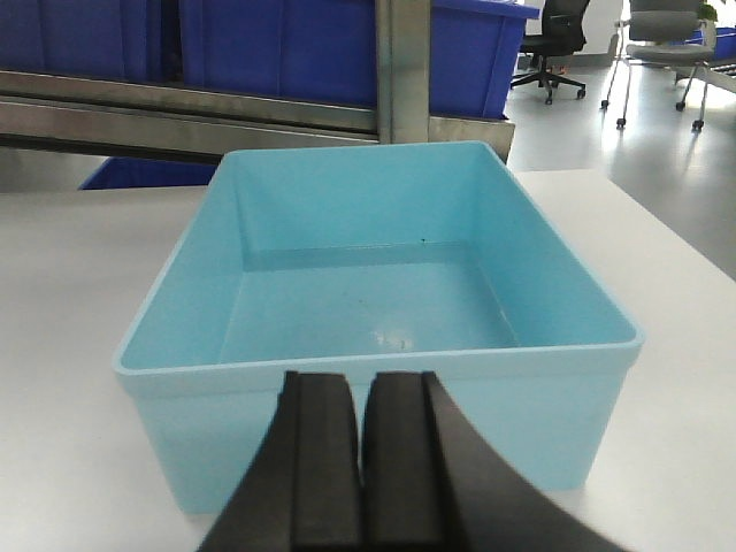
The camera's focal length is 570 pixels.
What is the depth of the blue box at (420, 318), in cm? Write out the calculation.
Actual size: about 24.5 cm
Edges: (125, 340), (617, 304)
Size in pixels = sqrt((617 - 125)^2 + (340 - 304)^2) = 493 px
Distance from the camera = focal length * actual size / size in pixels = 570 * 24.5 / 493 = 28.3 cm
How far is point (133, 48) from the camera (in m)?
0.69
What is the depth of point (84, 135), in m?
0.68
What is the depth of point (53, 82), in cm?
66.9
